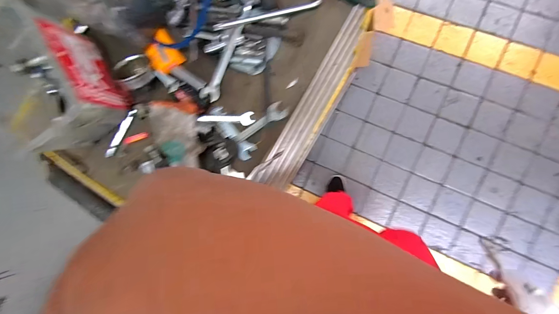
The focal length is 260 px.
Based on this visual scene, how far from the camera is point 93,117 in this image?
0.409 meters

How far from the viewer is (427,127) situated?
1257 millimetres

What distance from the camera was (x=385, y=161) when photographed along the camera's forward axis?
130.2 cm

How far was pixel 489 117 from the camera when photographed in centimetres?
125.3

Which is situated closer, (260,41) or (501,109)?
(260,41)

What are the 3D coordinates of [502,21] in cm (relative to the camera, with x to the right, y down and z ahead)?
(109.0, -66.3, 125.8)

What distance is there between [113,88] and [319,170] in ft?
3.486

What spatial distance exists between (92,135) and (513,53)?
1698mm

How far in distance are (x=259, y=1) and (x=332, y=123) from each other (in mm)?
978

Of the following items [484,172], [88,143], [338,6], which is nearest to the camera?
[338,6]

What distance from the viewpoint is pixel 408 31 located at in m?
1.298

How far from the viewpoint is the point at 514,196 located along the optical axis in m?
1.217

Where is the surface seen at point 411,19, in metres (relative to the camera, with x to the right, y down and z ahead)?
(0.664, -0.694, 1.294)

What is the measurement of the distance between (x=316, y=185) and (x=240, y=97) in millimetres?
982

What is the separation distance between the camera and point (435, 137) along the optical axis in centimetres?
126.5

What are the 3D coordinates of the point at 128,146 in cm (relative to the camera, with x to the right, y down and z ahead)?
(-27.2, -1.9, 46.2)

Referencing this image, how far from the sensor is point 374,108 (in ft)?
4.349

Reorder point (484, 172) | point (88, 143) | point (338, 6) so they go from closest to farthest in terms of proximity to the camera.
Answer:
point (338, 6)
point (88, 143)
point (484, 172)

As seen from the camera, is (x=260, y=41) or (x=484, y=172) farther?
(x=484, y=172)

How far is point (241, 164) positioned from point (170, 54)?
0.221m

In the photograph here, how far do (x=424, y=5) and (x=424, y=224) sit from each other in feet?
3.682

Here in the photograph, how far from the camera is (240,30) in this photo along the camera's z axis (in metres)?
0.416

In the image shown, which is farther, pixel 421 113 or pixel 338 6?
pixel 421 113
